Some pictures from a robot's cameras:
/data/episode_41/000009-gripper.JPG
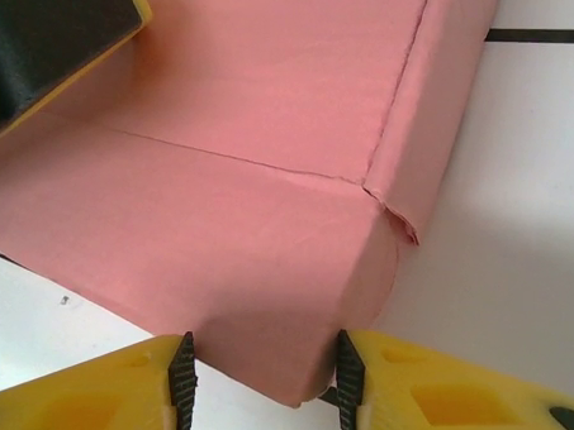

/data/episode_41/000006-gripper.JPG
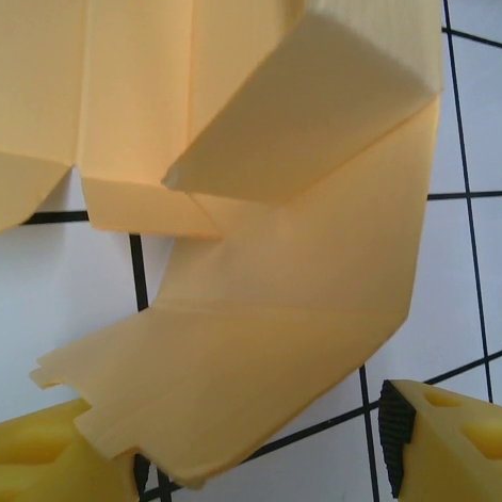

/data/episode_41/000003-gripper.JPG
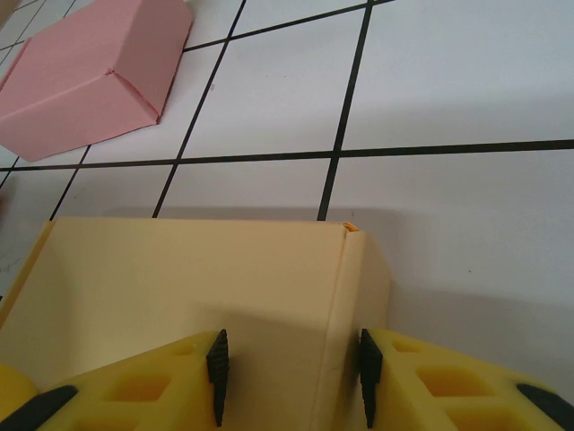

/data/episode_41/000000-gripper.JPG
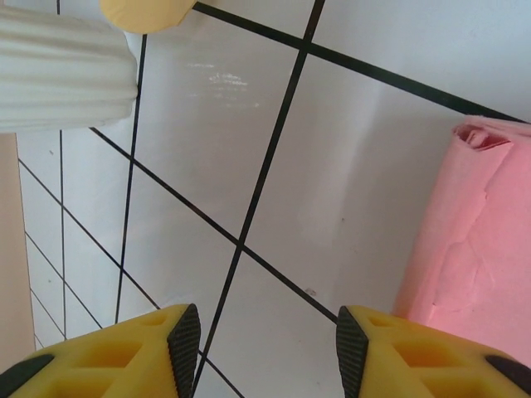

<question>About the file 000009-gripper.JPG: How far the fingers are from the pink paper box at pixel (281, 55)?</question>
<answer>Something like 6.3cm.</answer>
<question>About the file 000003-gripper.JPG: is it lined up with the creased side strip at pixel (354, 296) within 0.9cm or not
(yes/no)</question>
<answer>no</answer>
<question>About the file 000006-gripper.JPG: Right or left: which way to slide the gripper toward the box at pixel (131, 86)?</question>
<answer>Left.</answer>
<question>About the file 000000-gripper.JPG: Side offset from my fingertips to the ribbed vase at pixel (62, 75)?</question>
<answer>For the ribbed vase at pixel (62, 75): 10.0cm to the left.</answer>
